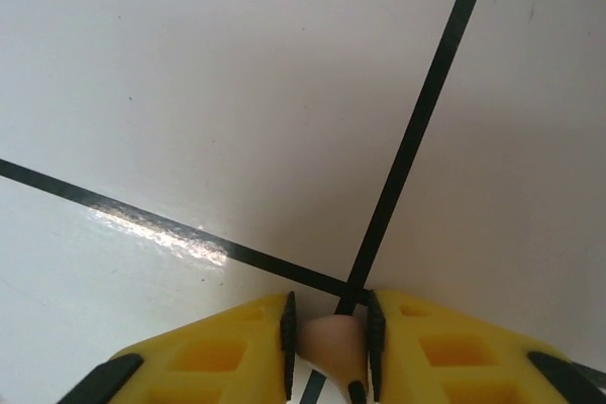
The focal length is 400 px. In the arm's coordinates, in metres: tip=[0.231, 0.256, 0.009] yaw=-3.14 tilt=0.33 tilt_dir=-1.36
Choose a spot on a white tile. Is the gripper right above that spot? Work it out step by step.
White tile: at (517, 229)
Spot straight below the gripper: (331, 313)
Offset right in the picture ≈ 0.041 m
Offset up in the picture ≈ 0.020 m
Picture right, in the arm's axes = (cos(yaw), sin(yaw)) = (cos(-3.14), sin(-3.14)) = (-1.000, -0.002)
Picture up, in the arm's axes = (-sin(yaw), cos(yaw)) = (0.002, -1.000)
Move = offset right × picture right + offset up × picture up = 0.041 × (-1.000, -0.002) + 0.020 × (0.002, -1.000) = (-0.041, -0.020) m
Goal = tip + move = (0.231, 0.256) + (-0.041, -0.020) = (0.190, 0.236) m
Distance to move = √((-0.041)² + (-0.020)²) = 0.046 m
Lined up (within 0.02 m)? 0.046 ≥ 0.02, so no
